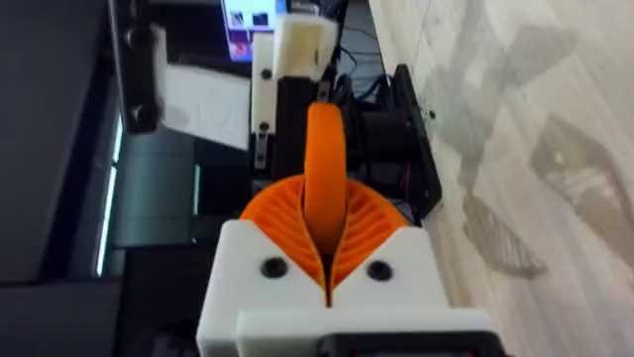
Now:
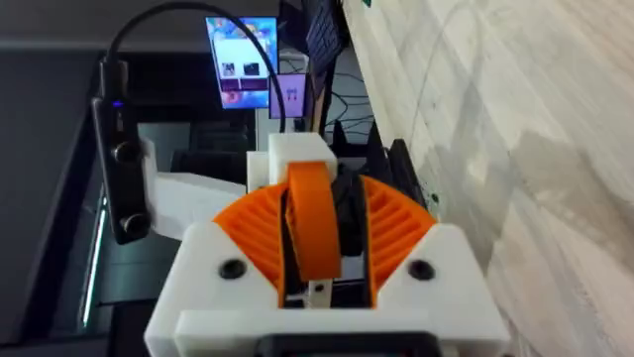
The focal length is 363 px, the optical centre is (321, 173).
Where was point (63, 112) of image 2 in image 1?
[73, 61]
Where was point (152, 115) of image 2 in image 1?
hidden
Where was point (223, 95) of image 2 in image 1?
[231, 46]
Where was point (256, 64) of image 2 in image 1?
[265, 15]
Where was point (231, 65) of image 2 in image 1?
[239, 14]
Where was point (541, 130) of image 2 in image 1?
[534, 19]
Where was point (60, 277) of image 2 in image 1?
[75, 222]
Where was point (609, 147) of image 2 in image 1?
[593, 19]
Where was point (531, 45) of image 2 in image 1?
out of view
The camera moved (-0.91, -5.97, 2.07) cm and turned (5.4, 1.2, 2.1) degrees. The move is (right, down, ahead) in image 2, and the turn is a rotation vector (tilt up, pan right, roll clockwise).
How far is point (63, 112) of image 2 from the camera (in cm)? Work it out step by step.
Match in image 1: (73, 61)
Lens distortion: small
Without the rotation = (73, 61) rotated by (-5.4, -1.2, -2.1) degrees = (64, 105)
Shift in y = 105 - 112 = -7 px, too small to triangulate
Estimated depth ≈ 261.4 cm
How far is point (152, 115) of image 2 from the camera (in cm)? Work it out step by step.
Match in image 1: hidden, so can't triangulate
Estimated depth ≈ 317.5 cm
